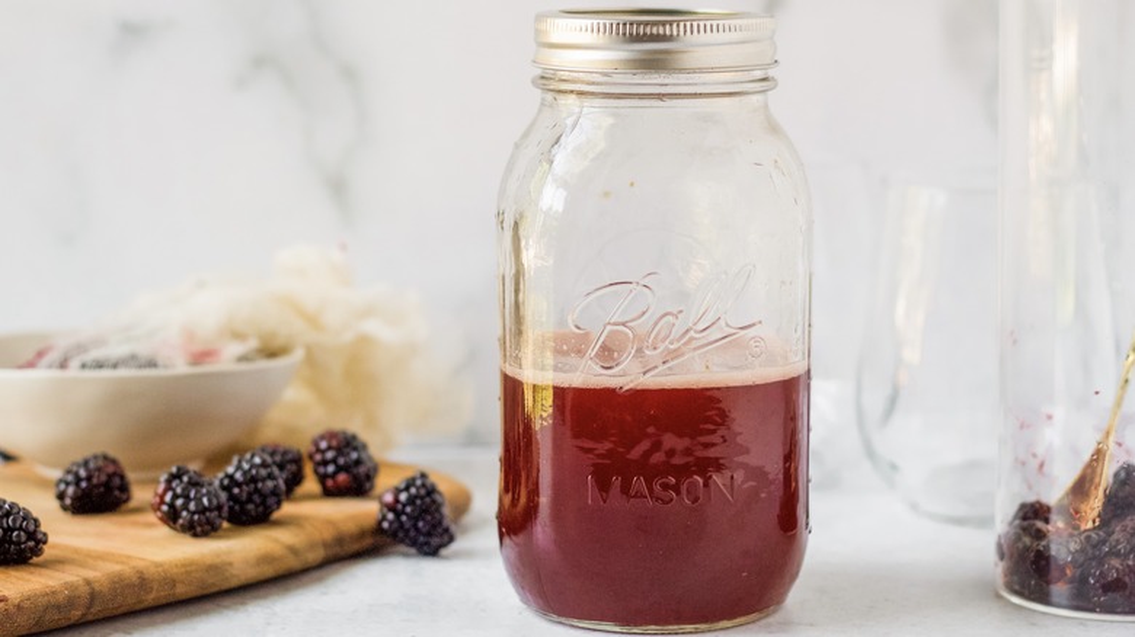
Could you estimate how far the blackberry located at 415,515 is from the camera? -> The blackberry located at 415,515 sits about 38.3 inches away.
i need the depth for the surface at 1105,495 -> It's roughly 35.1 inches from the lens.
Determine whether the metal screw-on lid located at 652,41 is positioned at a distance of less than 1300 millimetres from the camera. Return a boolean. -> true
